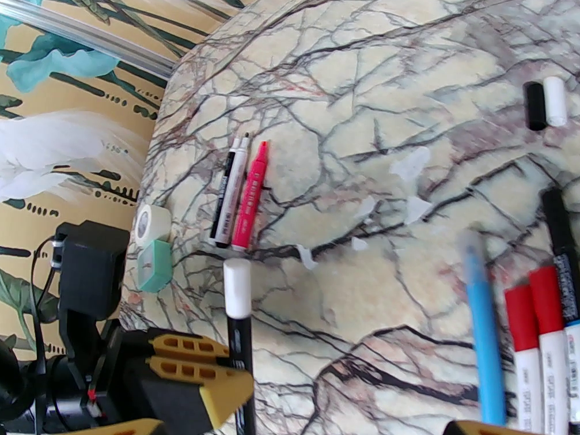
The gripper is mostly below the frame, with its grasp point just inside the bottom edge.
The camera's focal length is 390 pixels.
Sideways distance, fingertips to the short white plastic cap seen at (237, 269)?
(A) left 4 cm
(B) right 4 cm
=> (A) left 4 cm
Sideways distance, fingertips to the pen seen at (579, 341)?
(A) right 14 cm
(B) left 14 cm
=> (A) right 14 cm
Sideways distance, fingertips to the black cap seen at (556, 216)?
(A) left 14 cm
(B) right 14 cm
=> (B) right 14 cm
Estimate how much forward motion is left before the fingertips come level with the pen seen at (579, 341).
(A) 4 cm
(B) 6 cm
=> (B) 6 cm
